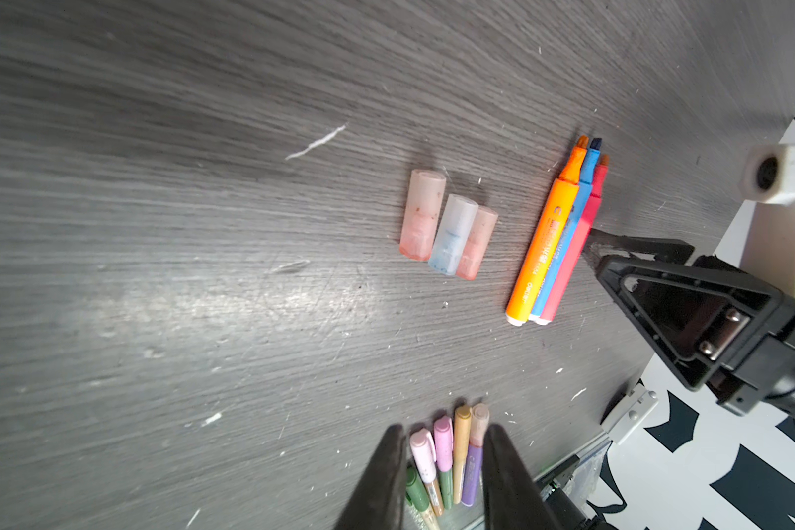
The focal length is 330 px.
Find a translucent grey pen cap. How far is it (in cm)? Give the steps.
Pixel: (461, 208)
Edges: (440, 272), (464, 197)
Apparent size = √((464 - 440)² + (272 - 197)²) = 79 px
Physical size ≈ 3.6 cm
Depth = focal length × physical size / apparent size = 330 × 3.6 / 79 = 15.0 cm
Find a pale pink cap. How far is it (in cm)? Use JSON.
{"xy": [428, 183], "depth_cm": 14.2}
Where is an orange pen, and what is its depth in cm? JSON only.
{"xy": [561, 200], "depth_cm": 20.6}
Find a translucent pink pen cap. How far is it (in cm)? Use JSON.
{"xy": [441, 425], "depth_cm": 24.5}
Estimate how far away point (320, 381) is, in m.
0.167
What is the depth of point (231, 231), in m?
0.114
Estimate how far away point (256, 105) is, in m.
0.103
